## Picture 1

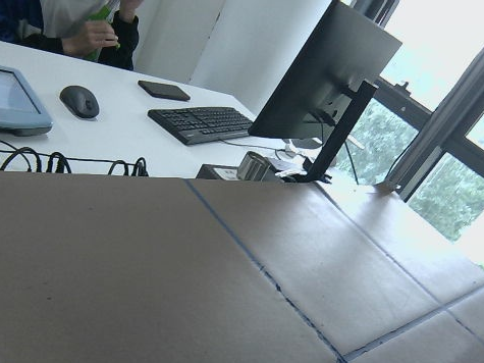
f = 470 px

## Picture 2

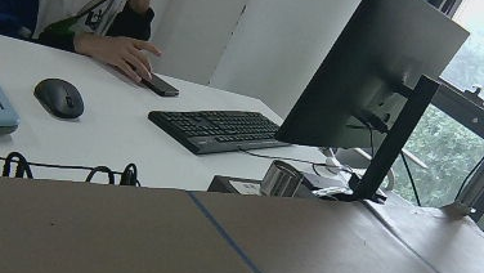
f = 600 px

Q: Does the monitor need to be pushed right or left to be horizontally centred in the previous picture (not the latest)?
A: left
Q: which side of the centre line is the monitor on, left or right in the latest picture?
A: right
